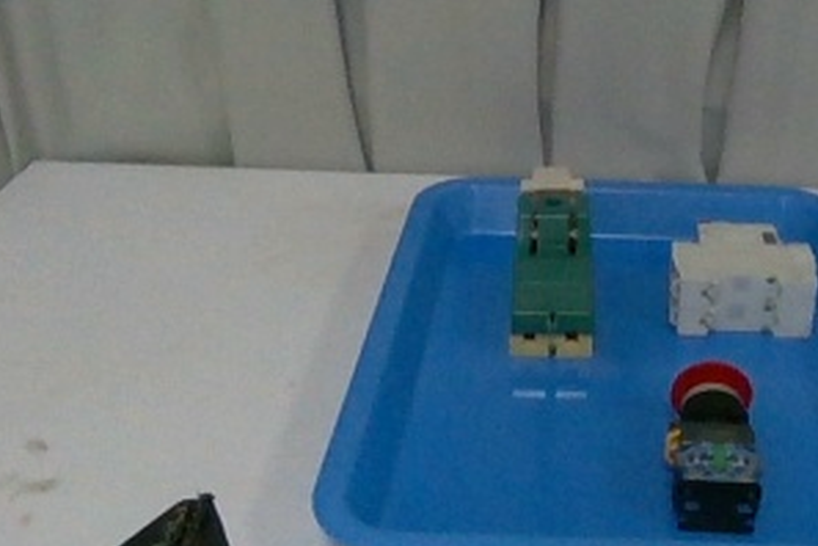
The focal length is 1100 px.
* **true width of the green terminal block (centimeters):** 4.0
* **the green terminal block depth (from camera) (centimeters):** 61.0
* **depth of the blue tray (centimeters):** 50.5
